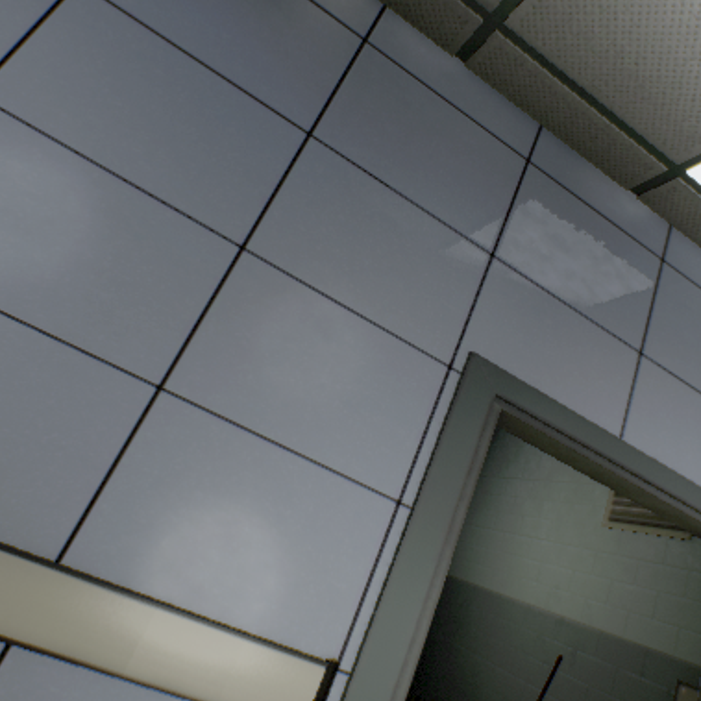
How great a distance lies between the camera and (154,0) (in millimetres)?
1895

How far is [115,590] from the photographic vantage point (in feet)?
5.23

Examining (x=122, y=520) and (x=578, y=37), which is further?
(x=578, y=37)

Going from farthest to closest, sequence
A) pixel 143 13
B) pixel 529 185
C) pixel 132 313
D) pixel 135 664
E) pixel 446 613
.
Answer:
pixel 446 613 > pixel 529 185 > pixel 143 13 > pixel 132 313 > pixel 135 664

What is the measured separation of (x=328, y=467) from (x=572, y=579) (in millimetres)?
3407

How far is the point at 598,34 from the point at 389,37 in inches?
30.7

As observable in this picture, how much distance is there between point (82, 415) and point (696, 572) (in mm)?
3628

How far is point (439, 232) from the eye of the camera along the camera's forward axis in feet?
7.06

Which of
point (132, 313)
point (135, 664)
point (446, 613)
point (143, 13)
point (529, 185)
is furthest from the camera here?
point (446, 613)

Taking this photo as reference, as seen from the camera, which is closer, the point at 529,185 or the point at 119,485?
the point at 119,485

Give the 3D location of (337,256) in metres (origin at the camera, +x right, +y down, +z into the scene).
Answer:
(-0.03, -0.33, 1.99)

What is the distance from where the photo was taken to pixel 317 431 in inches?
74.2

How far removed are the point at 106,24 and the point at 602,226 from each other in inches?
79.0

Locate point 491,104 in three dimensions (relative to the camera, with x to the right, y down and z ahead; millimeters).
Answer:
(591, -1030, 2333)

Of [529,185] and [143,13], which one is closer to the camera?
[143,13]

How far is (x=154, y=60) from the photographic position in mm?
1869

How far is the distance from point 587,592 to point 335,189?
3.68 meters

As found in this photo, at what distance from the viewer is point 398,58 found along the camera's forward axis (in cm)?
220

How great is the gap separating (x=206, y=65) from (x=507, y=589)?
4681mm

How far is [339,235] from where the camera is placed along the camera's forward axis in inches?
78.9

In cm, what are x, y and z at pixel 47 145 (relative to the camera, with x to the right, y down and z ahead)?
(-85, -59, 173)

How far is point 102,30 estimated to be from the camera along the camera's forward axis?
183 cm

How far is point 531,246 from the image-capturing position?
230 centimetres
